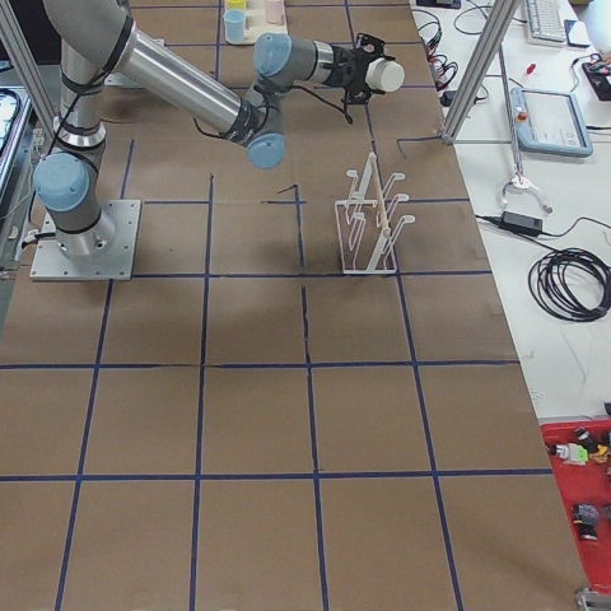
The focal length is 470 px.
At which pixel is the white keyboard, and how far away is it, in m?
(547, 26), 1.763 m
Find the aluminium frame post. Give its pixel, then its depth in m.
(495, 27), 1.105 m
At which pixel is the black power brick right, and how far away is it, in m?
(508, 218), 1.336 m
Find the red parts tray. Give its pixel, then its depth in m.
(597, 463), 1.008 m
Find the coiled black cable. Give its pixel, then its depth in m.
(567, 284), 1.215 m
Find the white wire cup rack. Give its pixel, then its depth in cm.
(364, 225), 108.1 cm
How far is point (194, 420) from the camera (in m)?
1.002
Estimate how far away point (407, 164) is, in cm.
136.2
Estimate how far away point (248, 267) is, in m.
1.190
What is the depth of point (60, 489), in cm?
93.5
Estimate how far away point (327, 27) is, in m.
1.702
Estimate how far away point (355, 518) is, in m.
0.904
